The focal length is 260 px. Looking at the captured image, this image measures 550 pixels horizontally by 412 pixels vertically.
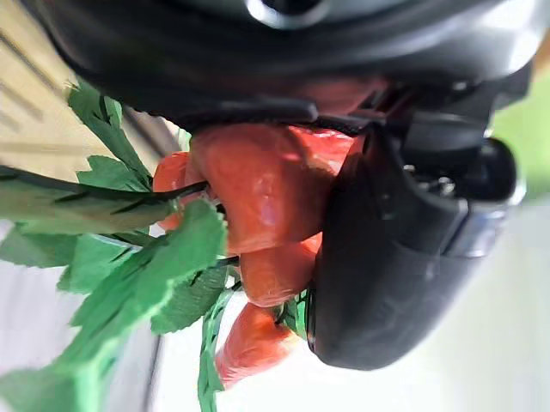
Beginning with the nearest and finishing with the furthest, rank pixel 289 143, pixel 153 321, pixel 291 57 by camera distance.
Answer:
pixel 291 57 → pixel 289 143 → pixel 153 321

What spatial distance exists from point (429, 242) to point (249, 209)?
0.132ft

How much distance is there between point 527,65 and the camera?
47mm

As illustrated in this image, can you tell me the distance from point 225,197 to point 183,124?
22 mm

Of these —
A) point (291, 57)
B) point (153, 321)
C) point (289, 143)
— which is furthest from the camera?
point (153, 321)

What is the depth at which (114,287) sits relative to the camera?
65 mm

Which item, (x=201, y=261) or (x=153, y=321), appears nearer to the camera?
(x=201, y=261)

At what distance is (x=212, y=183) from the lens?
67 mm

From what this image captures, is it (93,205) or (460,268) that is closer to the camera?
(460,268)

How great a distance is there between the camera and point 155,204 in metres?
0.078

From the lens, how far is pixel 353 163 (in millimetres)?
63

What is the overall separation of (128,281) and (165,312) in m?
0.037

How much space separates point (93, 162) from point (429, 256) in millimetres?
115

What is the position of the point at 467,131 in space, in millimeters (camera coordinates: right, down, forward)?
(36, -17, 52)

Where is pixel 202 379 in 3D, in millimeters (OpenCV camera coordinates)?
(-37, 69, 111)

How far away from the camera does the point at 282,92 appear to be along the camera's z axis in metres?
0.053

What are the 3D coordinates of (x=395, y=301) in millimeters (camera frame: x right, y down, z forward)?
(25, 20, 62)

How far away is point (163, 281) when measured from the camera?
0.065 meters

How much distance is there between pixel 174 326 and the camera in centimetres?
10.0

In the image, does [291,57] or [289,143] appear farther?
[289,143]

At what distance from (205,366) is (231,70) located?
11.0 centimetres

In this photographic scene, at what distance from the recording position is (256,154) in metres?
0.065

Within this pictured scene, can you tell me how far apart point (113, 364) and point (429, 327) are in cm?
7.6
